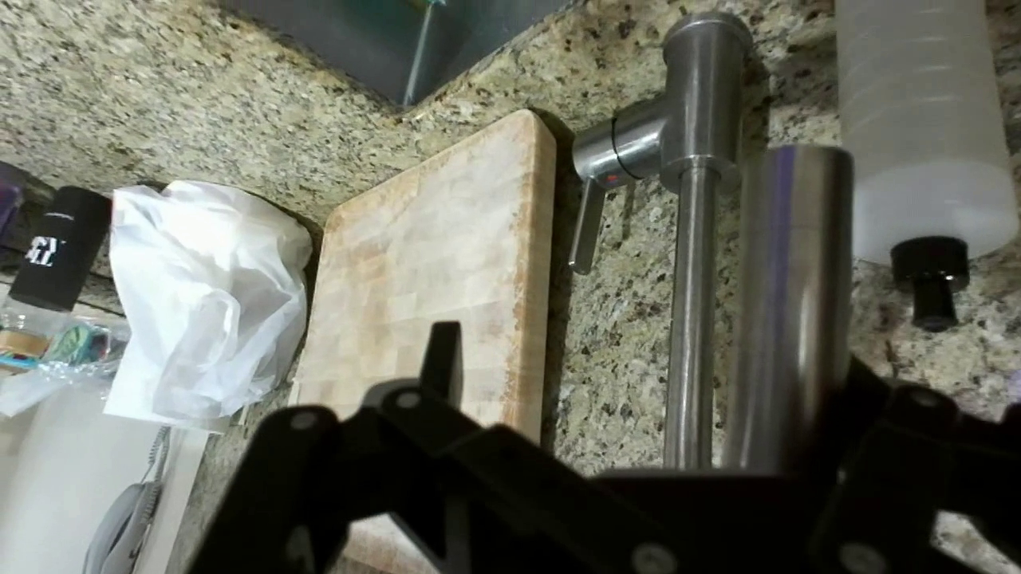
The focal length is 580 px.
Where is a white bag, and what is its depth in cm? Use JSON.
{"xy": [210, 252], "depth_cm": 71.7}
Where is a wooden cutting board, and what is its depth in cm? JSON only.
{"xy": [437, 240], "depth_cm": 53.5}
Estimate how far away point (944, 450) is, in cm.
9.3
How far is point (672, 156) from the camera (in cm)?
35.8
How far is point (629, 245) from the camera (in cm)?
45.0
